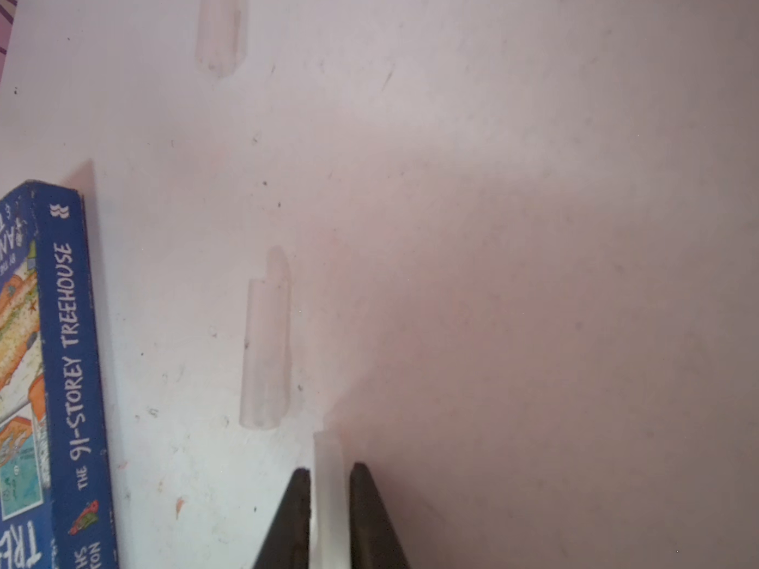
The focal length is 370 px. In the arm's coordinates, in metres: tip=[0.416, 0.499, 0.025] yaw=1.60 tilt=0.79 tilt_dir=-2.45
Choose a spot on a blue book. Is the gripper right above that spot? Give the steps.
Blue book: at (11, 504)
Spot straight below the gripper: (335, 486)
Offset right in the image ≈ -0.158 m
Offset up in the image ≈ -0.034 m
Image right, in the arm's axes = (cos(yaw), sin(yaw)) = (cos(1.60), sin(1.60)) = (-0.029, 1.000)
Image up, in the arm's axes = (-sin(yaw), cos(yaw)) = (-1.000, -0.029)
Move = offset right * image right + offset up * image up = -0.158 * (-0.029, 1.000) + (-0.034) * (-1.000, -0.029) = (0.039, -0.157) m
Target = tip + move = (0.416, 0.499) + (0.039, -0.157) = (0.455, 0.342) m
Distance to move = sqrt(0.039^2 + (-0.157)^2) = 0.162 m
Lined up (within 0.02 m)? 0.162 >= 0.02, so no
